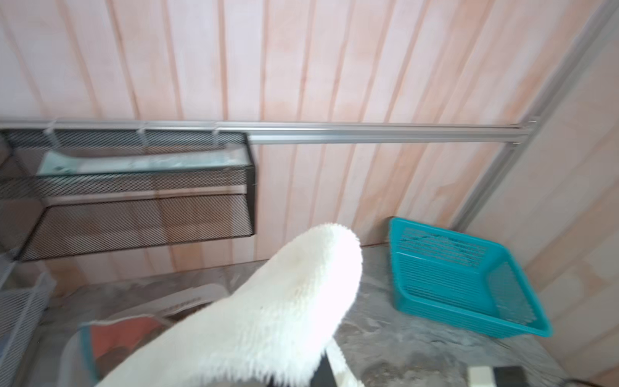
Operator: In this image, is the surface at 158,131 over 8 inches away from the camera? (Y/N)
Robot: Y
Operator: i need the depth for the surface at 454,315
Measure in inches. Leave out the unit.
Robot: 23.5
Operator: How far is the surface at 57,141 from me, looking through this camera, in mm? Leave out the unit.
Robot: 355
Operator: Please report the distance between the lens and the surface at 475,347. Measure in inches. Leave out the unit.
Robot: 24.7
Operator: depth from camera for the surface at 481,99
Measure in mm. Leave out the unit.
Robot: 635
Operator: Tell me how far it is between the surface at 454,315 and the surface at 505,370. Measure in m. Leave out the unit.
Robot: 0.412
